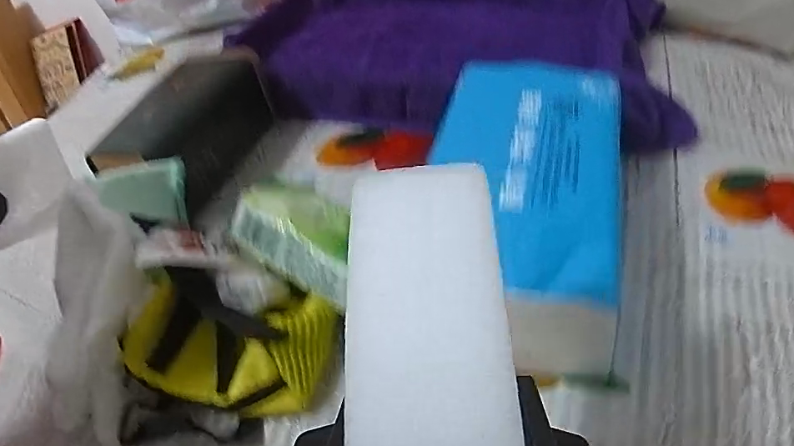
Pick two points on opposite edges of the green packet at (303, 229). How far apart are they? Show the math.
Real span ≈ 4.0 cm
Edges: (279, 273), (323, 196)
Apparent span = √((323 - 279)² + (273 - 196)²) = 89 px
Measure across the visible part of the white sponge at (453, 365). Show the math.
Real span ≈ 3.1 cm
Edges: (345, 373), (512, 362)
Apparent span = √((512 - 345)² + (373 - 362)²) = 167 px
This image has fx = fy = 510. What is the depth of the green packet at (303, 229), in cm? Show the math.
Distance = focal length × real span / apparent span = 510 × 4.0 / 89 = 22.9 cm
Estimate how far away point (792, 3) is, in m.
0.335
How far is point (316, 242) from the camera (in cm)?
20.8
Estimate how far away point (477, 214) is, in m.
0.104
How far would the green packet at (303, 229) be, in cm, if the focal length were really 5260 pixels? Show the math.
Distance = focal length × real span / apparent span = 5260 × 4.0 / 89 = 236.4 cm
